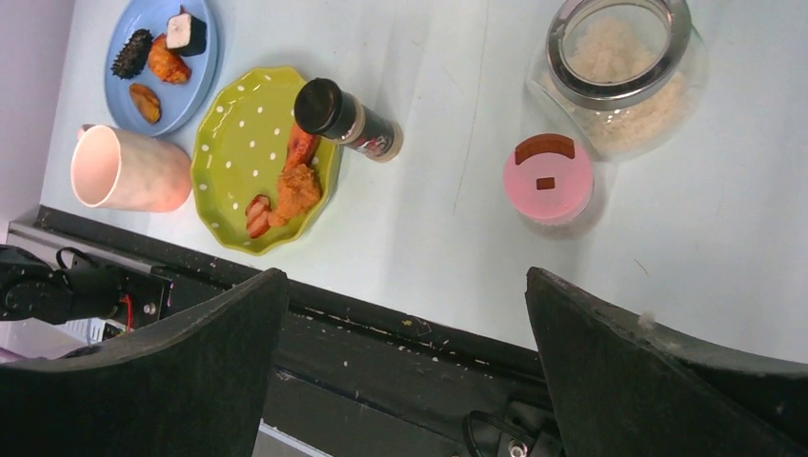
Operator: Ignore everything else; how wide is the small pink-lidded container at pixel column 548, row 181? Give it in cm.
Robot: 4.6 cm
Operator: The small pink-lidded container at pixel column 548, row 181 or the blue plate at pixel column 177, row 100, which one's closer?
Robot: The small pink-lidded container
